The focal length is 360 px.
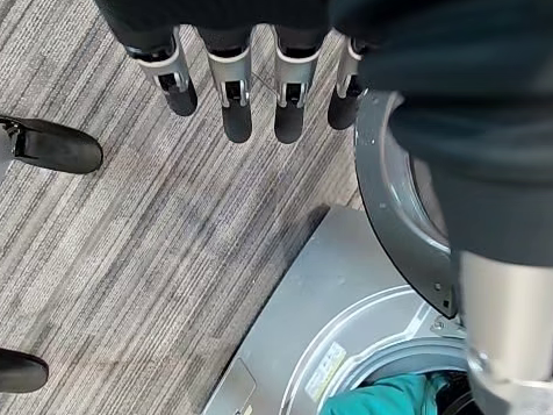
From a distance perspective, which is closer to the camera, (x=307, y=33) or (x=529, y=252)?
(x=529, y=252)

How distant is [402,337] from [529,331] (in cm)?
46.0

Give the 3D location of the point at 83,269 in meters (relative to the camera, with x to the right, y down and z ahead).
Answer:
(-0.303, 0.097, 0.565)

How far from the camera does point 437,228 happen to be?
0.42 m

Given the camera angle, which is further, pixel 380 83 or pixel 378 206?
pixel 378 206

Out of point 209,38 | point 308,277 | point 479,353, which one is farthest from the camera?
point 308,277

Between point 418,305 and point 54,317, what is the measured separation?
0.55m

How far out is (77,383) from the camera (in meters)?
0.60

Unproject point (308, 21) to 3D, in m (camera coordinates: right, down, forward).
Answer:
(0.007, -0.038, 0.077)

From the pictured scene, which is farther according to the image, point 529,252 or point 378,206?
point 378,206

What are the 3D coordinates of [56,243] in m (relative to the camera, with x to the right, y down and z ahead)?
(-0.331, 0.054, 0.544)

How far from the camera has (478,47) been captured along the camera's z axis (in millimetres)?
51

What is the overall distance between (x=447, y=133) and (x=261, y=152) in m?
0.60

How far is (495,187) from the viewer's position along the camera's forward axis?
6.0 centimetres

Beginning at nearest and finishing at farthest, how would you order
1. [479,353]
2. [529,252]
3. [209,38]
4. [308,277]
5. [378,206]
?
[529,252], [479,353], [209,38], [378,206], [308,277]

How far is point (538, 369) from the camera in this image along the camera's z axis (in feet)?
0.25

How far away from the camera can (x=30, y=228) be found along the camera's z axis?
52.6 cm

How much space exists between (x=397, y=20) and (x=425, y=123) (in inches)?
0.69

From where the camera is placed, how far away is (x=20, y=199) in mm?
513

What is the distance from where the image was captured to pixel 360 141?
18.98 inches

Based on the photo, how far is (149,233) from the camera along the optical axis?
0.59 m

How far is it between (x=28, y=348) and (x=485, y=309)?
2.211ft

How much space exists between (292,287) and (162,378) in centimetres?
29.5
